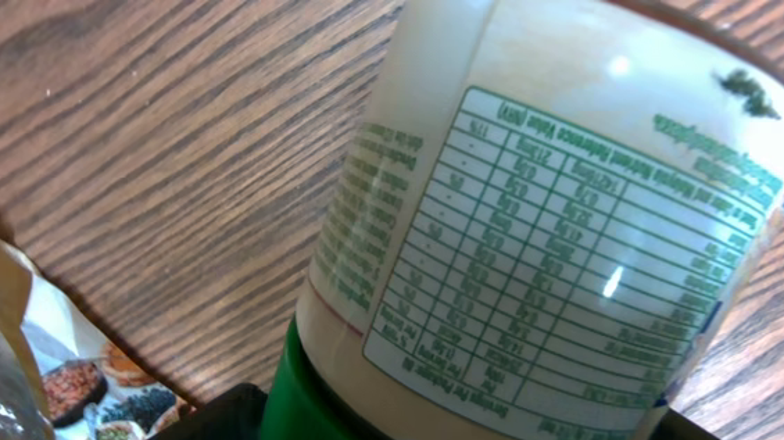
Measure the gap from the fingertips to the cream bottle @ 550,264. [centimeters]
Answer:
approx 5.3 centimeters
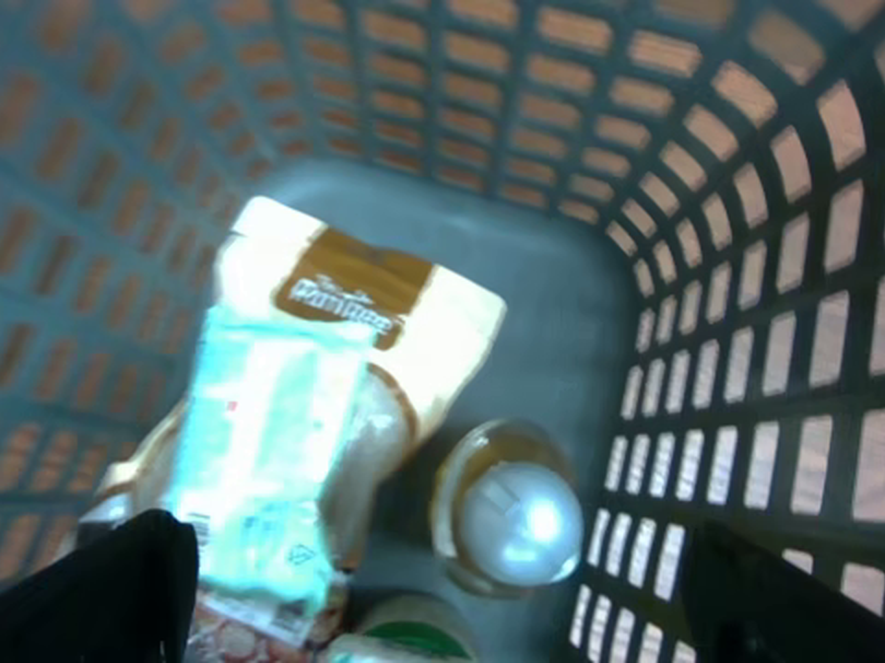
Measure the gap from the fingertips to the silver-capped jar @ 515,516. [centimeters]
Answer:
approx 6.2 centimeters
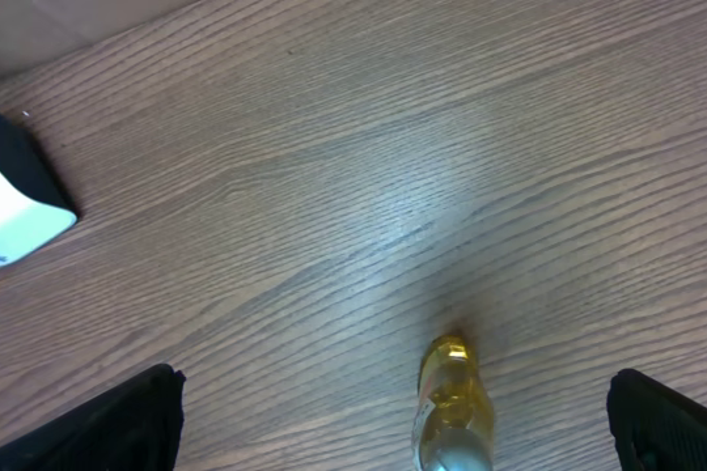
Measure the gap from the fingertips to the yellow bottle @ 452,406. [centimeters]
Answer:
approx 12.6 centimeters
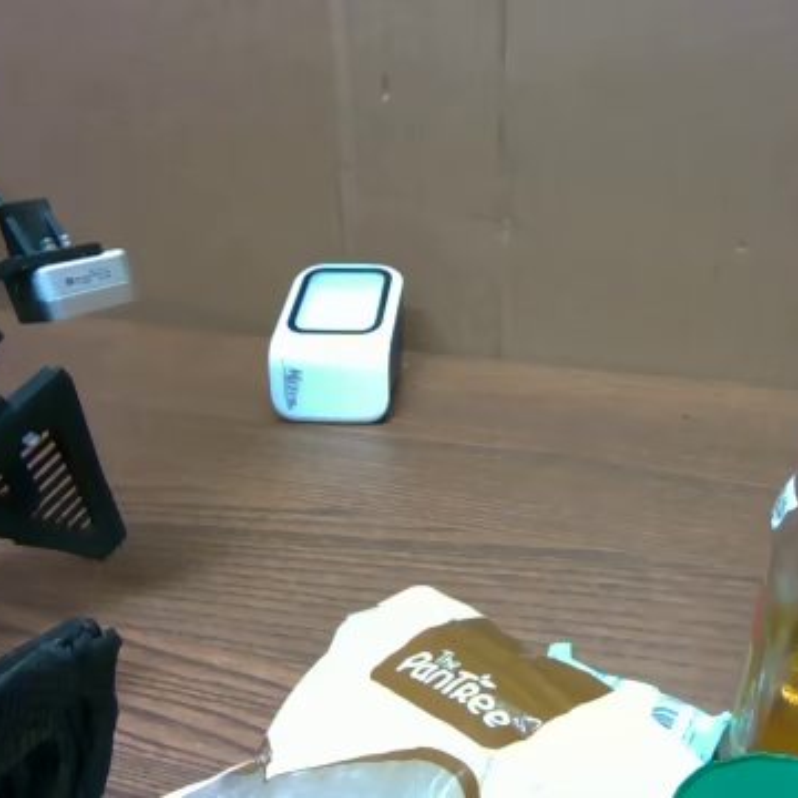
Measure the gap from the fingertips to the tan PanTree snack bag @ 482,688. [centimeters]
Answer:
approx 16.8 centimeters
